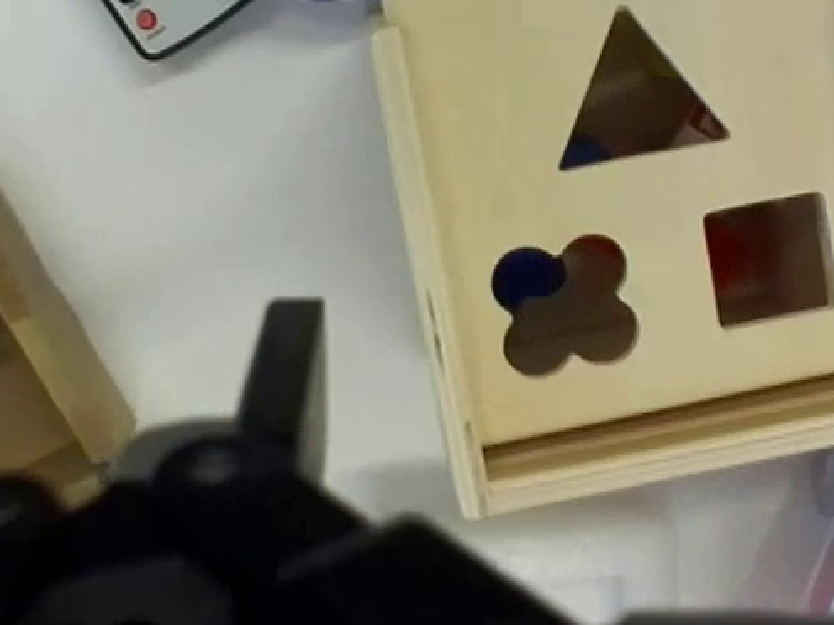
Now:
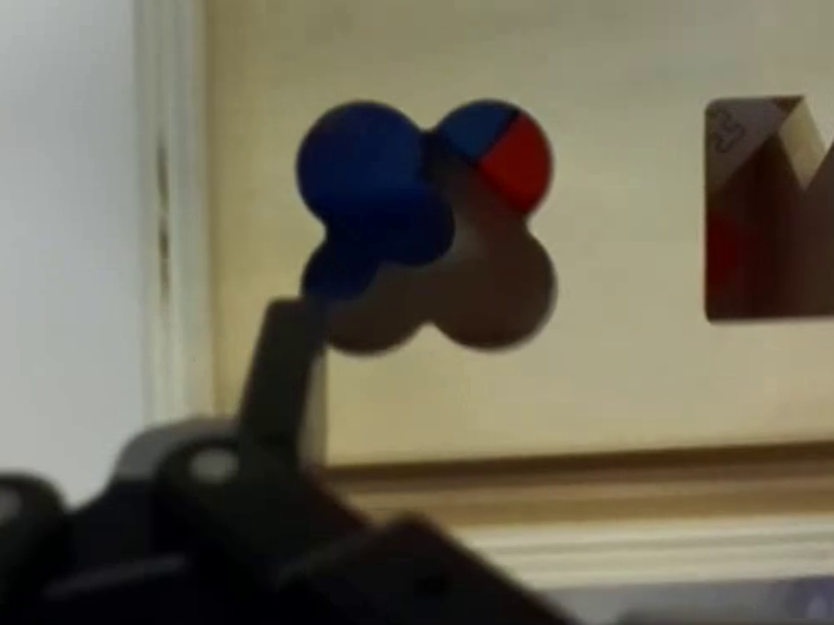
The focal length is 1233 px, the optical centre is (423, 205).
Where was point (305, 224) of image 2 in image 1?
[501, 316]
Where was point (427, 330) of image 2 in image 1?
[573, 358]
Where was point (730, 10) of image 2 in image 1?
[707, 165]
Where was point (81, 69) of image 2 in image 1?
[304, 194]
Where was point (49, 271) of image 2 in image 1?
hidden
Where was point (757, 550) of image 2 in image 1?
[761, 444]
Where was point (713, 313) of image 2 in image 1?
[724, 323]
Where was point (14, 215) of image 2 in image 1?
[276, 294]
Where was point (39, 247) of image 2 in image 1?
hidden
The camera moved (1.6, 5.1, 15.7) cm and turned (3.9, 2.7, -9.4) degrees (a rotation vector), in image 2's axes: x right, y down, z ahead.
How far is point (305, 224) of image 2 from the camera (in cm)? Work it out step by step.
Match in image 1: (501, 316)
Lens distortion: small
Without the rotation = (501, 316) rotated by (-3.9, -2.7, 9.4) degrees = (417, 407)
Disparity in y = 407 - 224 = 183 px
Pixels from centre = 407 - 205 = 202 px
Depth = (focal length * move down - pixels from centre * move ahead) / disparity = (1233 * 5.1 - 202 * 15.7) / 183 = (6288.3 - 3171.4) / 183 = 3116.9 / 183 = 17.0 cm
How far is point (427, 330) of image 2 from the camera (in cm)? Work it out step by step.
Match in image 1: (573, 358)
Lens distortion: small
Without the rotation = (573, 358) rotated by (-3.9, -2.7, 9.4) degrees = (482, 461)
Disparity in y = 461 - 330 = 131 px
Pixels from centre = 461 - 205 = 256 px
Depth = (focal length * move down - pixels from centre * move ahead) / disparity = (1233 * 5.1 - 256 * 15.7) / 131 = (6288.3 - 4019.2) / 131 = 2269.1 / 131 = 17.3 cm
